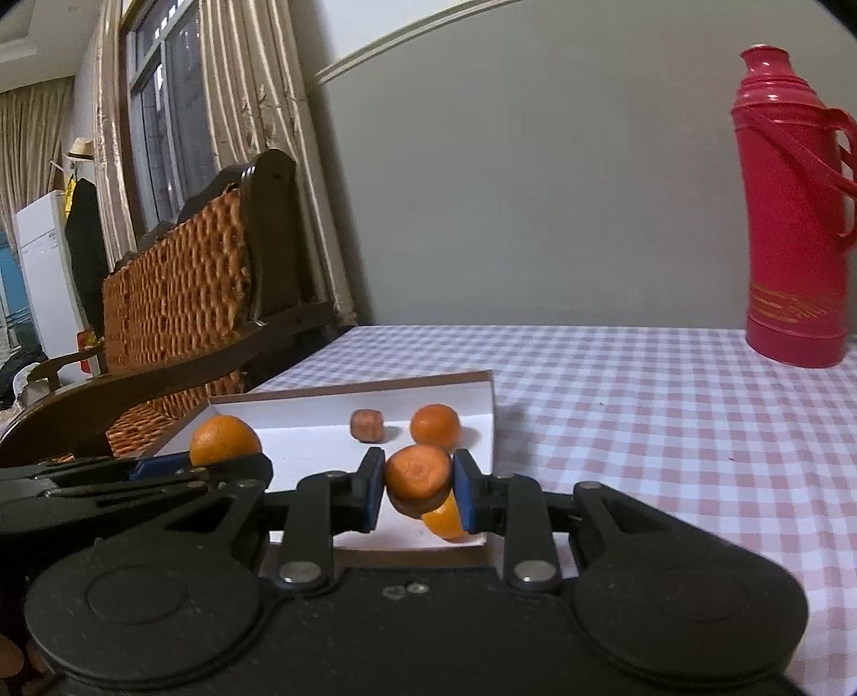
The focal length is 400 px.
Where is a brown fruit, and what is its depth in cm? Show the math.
Pixel: (367, 424)
Opposite edges: (349, 426), (384, 426)
Apparent size = 384 - 349 = 35 px
Physical size ~ 3.1 cm
Depth = focal length * physical size / apparent size = 400 * 3.1 / 35 = 35.4 cm
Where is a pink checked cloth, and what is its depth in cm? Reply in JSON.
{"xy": [643, 407], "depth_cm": 32.0}
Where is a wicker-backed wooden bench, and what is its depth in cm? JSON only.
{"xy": [182, 300], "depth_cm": 86.0}
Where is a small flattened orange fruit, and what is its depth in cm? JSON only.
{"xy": [418, 475], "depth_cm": 12.8}
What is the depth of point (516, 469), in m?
0.288
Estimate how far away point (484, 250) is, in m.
0.630
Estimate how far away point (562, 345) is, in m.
0.498
